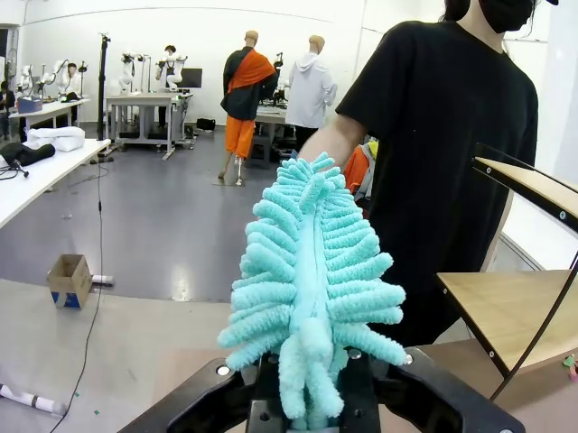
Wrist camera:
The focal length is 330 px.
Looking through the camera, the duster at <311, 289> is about 0.3 ft away.
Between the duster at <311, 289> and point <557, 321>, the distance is 1.6 ft.
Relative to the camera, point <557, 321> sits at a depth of 1.2 ft.
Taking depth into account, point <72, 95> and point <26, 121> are 3.9 ft apart.
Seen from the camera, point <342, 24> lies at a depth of 16.3 ft.
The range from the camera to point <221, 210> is 9.7 ft.
